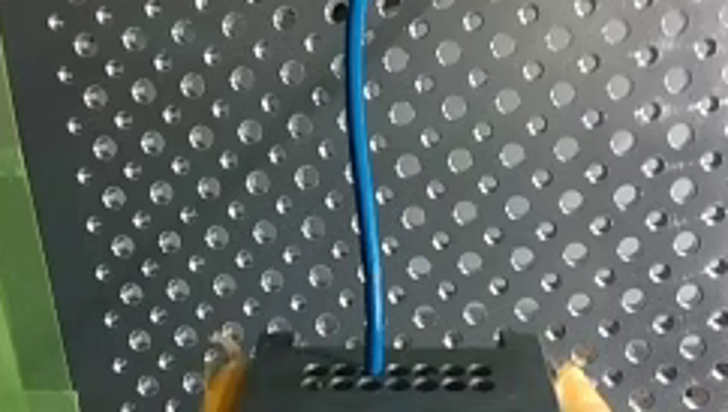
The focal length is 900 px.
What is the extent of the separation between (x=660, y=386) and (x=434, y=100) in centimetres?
14.0

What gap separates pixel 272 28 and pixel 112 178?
0.290 feet

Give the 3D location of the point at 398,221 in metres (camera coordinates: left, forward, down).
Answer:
(-0.013, 0.351, 0.006)

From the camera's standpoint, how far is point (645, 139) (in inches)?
13.08

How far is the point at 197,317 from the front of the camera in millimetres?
369

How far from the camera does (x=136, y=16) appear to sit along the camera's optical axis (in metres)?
0.356

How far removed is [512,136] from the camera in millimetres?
340

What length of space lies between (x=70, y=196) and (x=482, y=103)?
0.169 metres

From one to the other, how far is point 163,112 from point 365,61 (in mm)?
82

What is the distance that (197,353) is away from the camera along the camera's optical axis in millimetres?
372

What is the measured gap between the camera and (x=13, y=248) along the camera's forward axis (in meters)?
0.378

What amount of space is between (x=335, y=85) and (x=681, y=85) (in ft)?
0.415

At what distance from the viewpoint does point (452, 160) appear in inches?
13.60

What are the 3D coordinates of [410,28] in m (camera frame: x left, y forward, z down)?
(-0.017, 0.341, -0.065)

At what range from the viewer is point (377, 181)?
1.148 feet

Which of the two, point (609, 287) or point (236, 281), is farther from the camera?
point (236, 281)

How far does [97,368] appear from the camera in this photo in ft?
1.245

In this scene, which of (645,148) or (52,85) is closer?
(645,148)

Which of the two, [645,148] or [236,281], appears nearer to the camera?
[645,148]

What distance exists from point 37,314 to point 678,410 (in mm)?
263

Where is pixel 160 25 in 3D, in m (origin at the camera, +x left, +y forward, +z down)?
(0.078, 0.355, -0.069)
